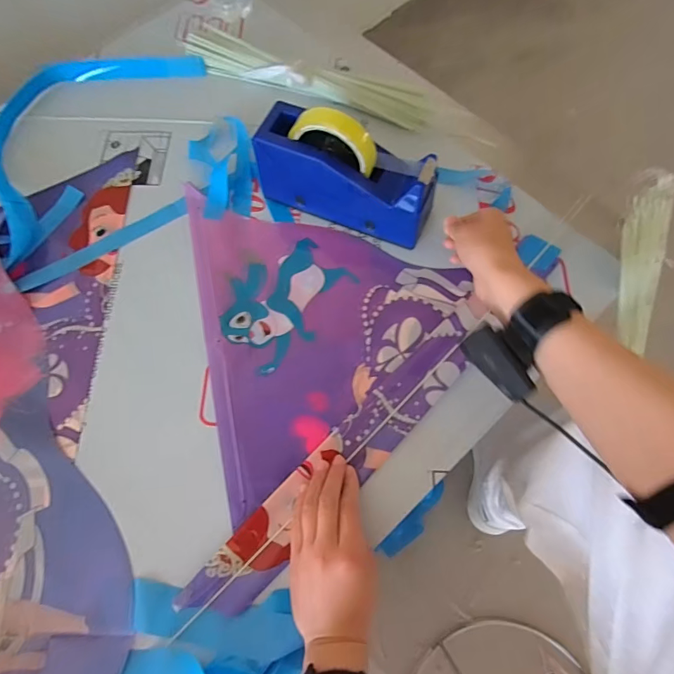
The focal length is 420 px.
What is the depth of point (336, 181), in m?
0.441
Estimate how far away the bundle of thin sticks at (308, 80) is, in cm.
60.3
